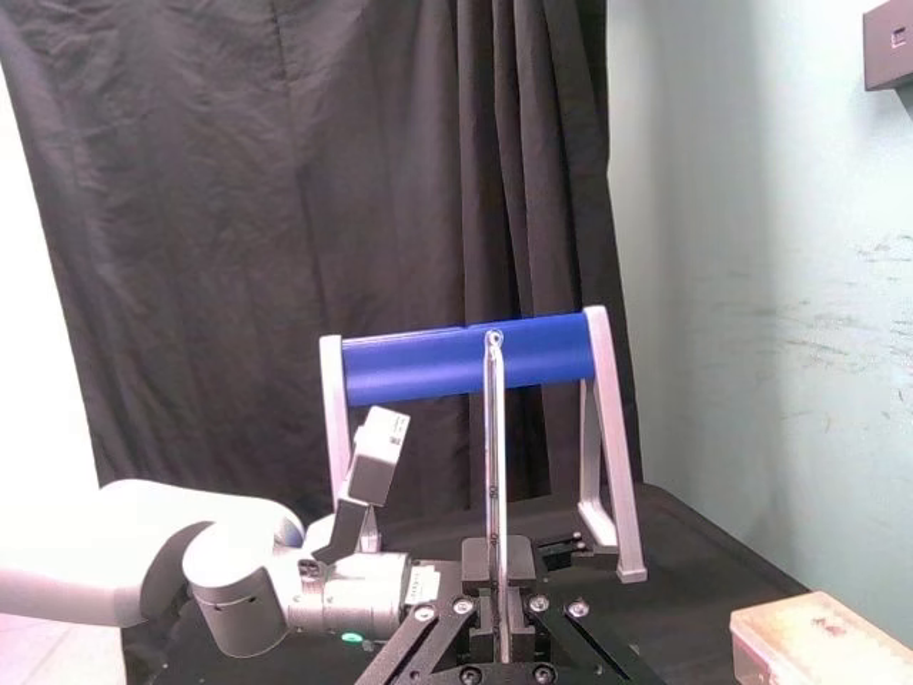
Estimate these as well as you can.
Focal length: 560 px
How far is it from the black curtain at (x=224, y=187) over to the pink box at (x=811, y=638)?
130.5cm
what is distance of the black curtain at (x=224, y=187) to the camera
126.4cm
